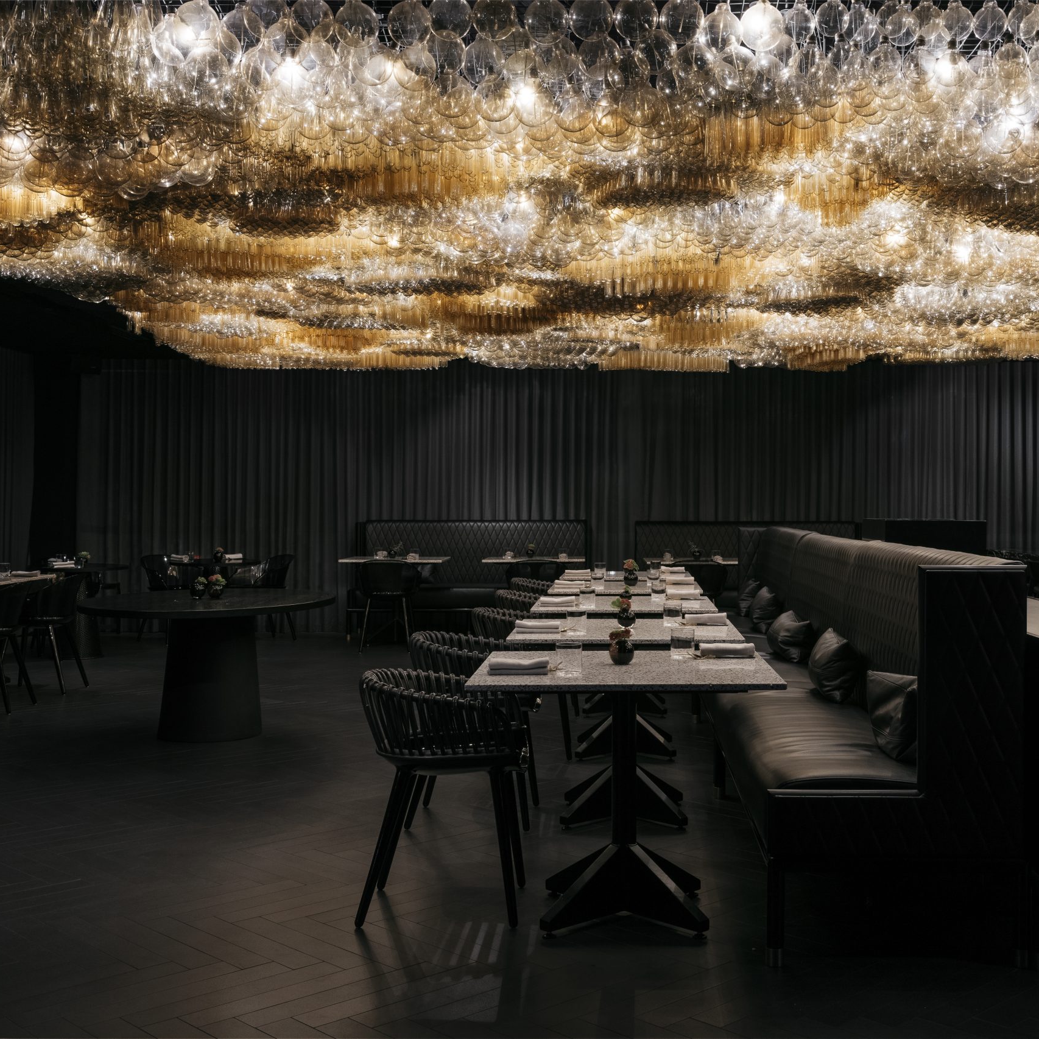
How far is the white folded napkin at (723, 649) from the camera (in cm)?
443.8
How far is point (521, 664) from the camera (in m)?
4.03
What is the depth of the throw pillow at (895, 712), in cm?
405.9
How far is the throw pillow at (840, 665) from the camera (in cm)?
534.4
